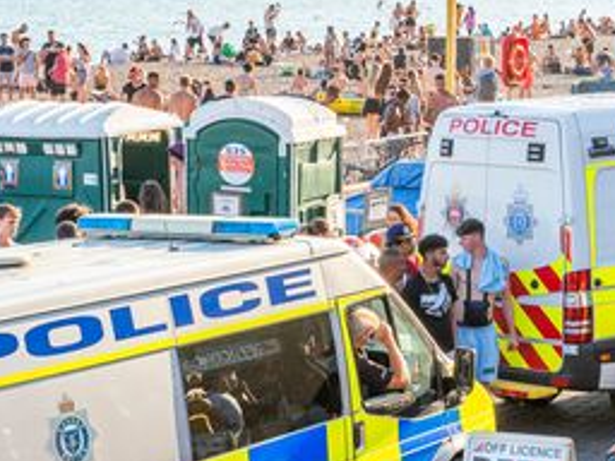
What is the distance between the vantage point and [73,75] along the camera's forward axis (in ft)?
124

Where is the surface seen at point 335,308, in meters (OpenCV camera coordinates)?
(0.15, 0.42, 10.43)

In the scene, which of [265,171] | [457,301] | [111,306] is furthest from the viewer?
[265,171]

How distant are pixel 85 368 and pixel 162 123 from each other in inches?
399

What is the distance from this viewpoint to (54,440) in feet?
28.3

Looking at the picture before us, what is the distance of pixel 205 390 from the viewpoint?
952 cm

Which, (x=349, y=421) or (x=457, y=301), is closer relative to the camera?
(x=349, y=421)

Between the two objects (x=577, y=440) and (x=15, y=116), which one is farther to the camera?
(x=15, y=116)

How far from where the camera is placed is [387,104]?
27.9 meters

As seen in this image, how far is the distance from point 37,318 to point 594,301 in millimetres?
5784

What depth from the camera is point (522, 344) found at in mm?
13831

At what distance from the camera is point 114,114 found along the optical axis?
722 inches

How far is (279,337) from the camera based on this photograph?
10.0 m

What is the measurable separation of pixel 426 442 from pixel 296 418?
3.95ft

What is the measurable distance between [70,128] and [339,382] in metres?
8.21

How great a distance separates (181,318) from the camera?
9452 mm

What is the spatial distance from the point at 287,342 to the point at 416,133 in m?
16.0

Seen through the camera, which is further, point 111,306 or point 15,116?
point 15,116

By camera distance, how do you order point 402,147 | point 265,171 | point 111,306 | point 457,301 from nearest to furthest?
point 111,306 → point 457,301 → point 265,171 → point 402,147

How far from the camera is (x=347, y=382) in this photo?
1040 centimetres

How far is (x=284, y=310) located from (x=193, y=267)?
0.68 m

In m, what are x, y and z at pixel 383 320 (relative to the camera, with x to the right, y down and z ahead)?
(0.41, 0.49, 10.73)

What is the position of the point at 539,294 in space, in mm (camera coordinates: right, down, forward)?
(1624, 443, 13615)
